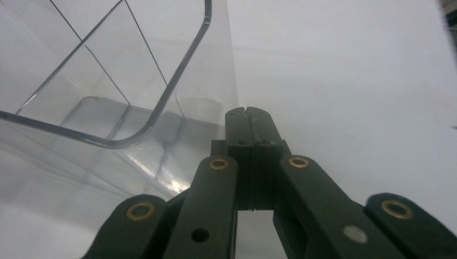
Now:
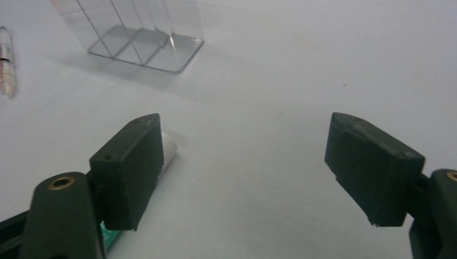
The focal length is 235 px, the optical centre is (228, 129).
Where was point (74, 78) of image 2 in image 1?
out of view
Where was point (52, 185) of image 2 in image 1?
on the gripper
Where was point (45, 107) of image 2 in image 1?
out of view
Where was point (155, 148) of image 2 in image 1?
on the gripper
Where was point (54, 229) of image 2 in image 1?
on the gripper
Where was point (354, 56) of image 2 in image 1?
[149, 102]
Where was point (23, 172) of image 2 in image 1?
out of view
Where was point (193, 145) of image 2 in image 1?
out of view
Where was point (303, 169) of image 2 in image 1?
out of view
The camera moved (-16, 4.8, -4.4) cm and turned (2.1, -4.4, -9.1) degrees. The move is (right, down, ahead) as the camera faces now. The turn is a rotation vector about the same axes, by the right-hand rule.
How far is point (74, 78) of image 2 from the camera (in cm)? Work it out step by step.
Match in image 1: out of view, so can't triangulate
Depth ≈ 24.1 cm
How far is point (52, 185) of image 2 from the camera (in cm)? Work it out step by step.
Match in image 1: it moves with the camera, so can't triangulate
Depth ≈ 6.4 cm
